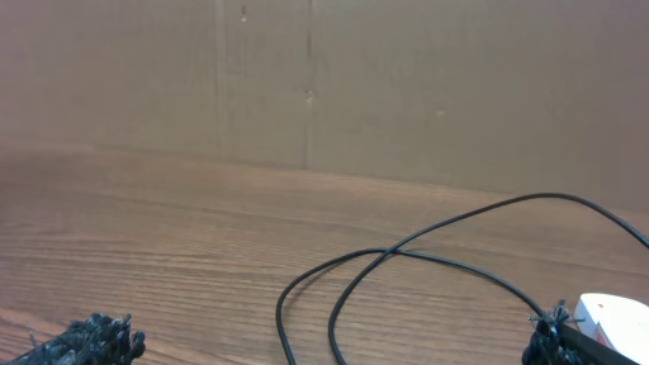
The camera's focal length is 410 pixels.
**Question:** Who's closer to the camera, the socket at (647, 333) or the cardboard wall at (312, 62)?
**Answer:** the socket

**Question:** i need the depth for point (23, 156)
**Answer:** 673 mm

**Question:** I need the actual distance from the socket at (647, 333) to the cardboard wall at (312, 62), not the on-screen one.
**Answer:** 487 mm

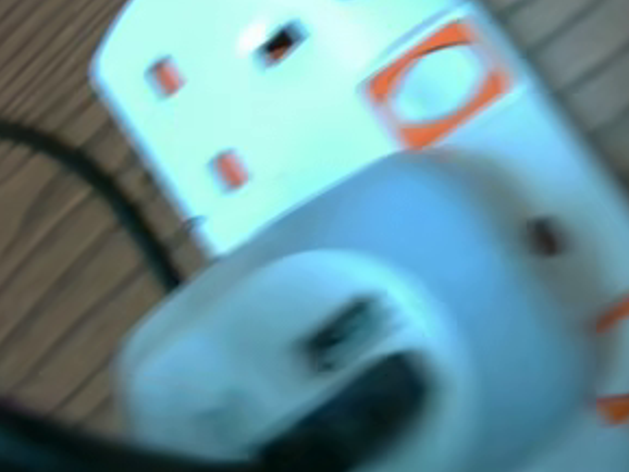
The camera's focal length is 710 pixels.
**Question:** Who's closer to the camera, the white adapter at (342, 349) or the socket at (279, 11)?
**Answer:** the white adapter

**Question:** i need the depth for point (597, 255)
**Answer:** 110 mm

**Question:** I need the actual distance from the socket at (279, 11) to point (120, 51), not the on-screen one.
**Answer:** 35 mm

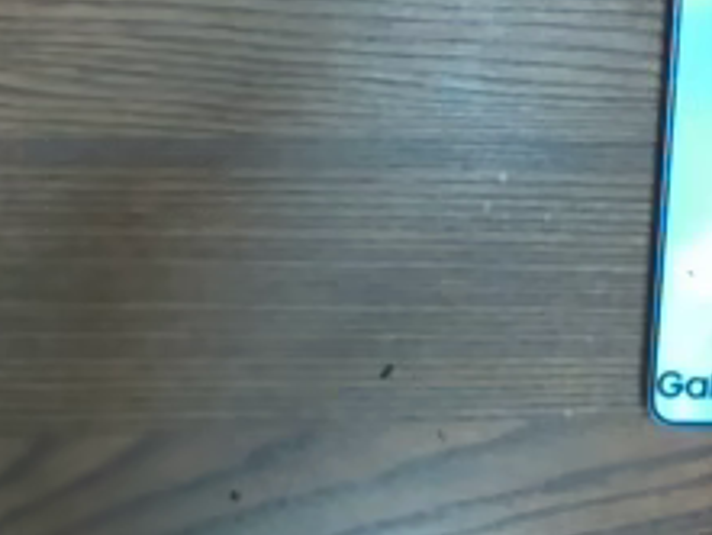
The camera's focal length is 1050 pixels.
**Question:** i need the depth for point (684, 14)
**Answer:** 319 mm

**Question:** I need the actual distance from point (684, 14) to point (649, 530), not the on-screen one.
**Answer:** 170 mm

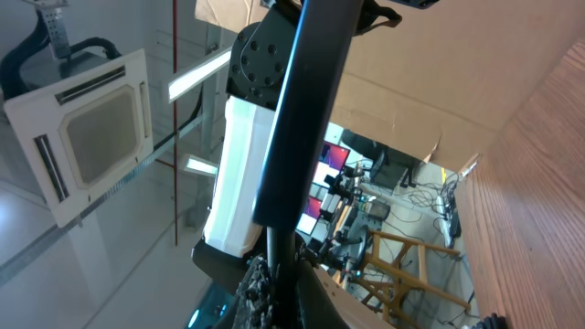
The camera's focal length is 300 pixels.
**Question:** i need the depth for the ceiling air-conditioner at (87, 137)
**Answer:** 2635 mm

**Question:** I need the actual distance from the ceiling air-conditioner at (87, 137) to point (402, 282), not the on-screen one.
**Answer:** 3251 mm

